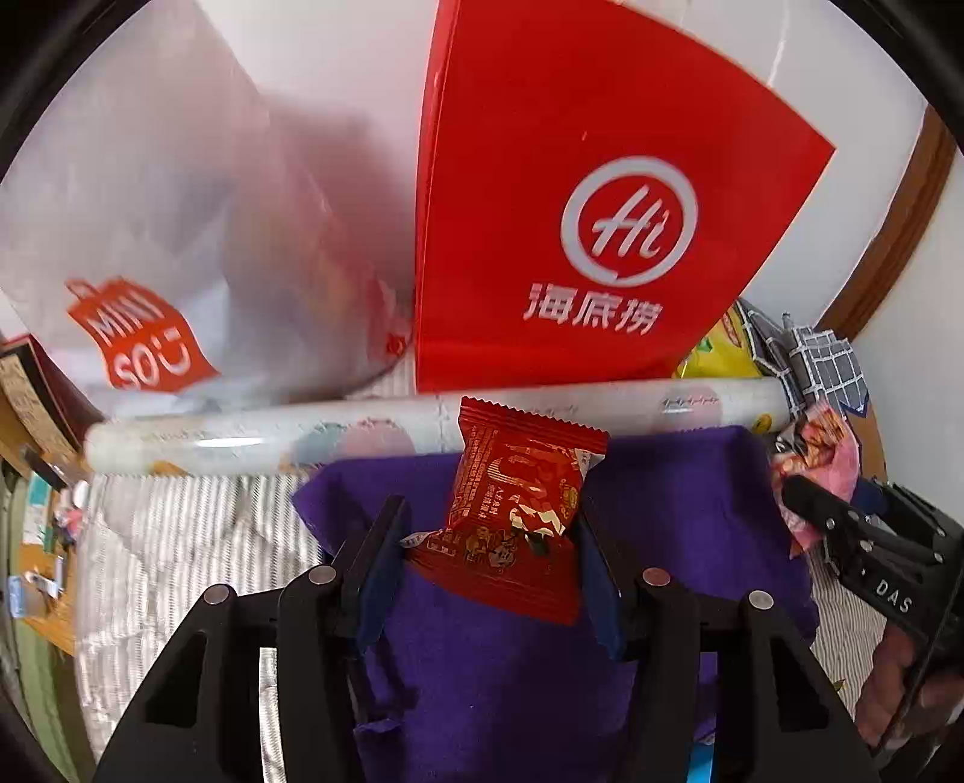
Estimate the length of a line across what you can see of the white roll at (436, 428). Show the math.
Real size ~ 3.4 cm
Edges: (434, 395), (439, 453)
Size in the image = sqrt((439 - 434)**2 + (453 - 395)**2) = 58 px
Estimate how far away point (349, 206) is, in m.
0.239
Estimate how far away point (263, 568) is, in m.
0.181
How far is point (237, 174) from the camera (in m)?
0.102
